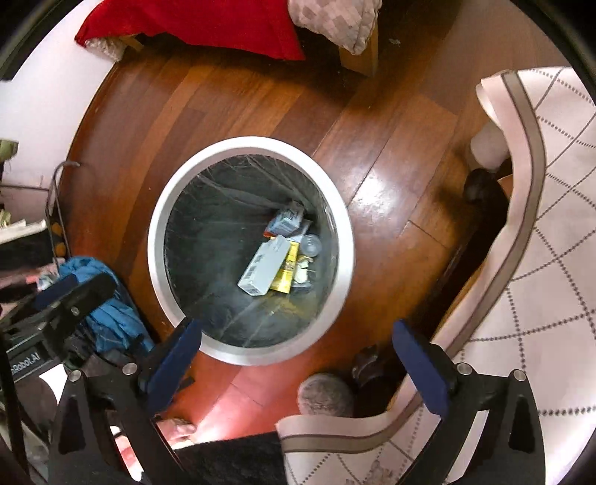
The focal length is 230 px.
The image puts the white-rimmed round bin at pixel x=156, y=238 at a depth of 25.0 centimeters.
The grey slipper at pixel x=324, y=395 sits 41.1 centimeters from the camera.
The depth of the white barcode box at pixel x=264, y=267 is 37.1 centimeters.
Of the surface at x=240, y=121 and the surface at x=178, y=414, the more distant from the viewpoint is the surface at x=178, y=414.
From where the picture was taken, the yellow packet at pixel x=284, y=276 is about 42.9 centimeters away.
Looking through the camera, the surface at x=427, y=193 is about 40.3 centimeters away.
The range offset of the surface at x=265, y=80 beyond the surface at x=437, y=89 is 11.1 centimeters.
